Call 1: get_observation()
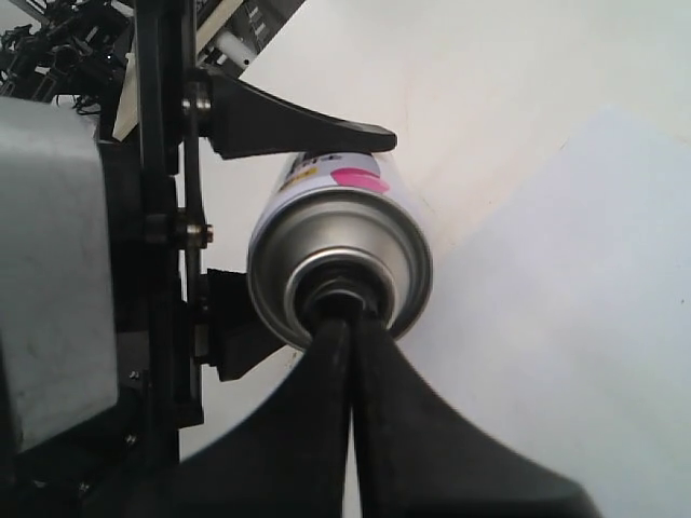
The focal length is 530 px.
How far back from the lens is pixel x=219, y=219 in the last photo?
Approx. 63.4 cm
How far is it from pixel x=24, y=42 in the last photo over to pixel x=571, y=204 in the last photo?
Approx. 205.4 cm
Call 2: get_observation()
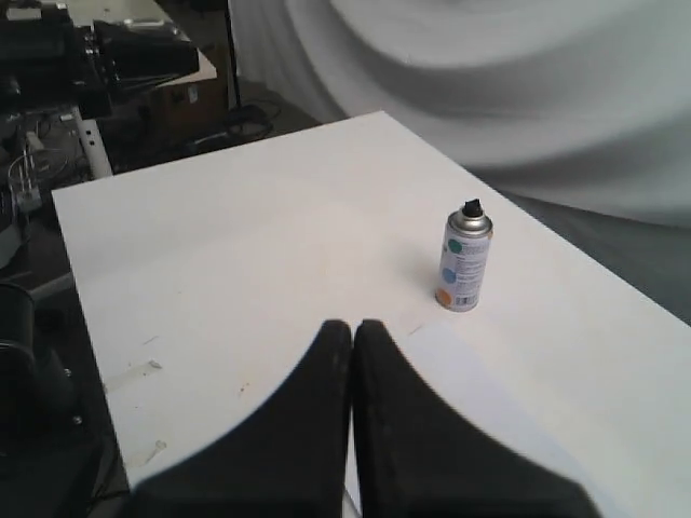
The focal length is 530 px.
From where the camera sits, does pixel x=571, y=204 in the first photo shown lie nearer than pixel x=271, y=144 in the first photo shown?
No
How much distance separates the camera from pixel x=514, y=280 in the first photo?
Approx. 29.9 cm
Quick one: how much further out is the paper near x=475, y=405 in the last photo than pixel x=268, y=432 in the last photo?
Approx. 56.1 cm
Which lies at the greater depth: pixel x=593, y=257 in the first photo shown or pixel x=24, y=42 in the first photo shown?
Pixel x=24, y=42 in the first photo shown
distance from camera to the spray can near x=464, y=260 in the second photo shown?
Approx. 69.4 cm
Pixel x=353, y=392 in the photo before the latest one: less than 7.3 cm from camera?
No
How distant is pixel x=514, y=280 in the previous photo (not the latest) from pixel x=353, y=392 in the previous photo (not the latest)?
Approx. 21.9 cm
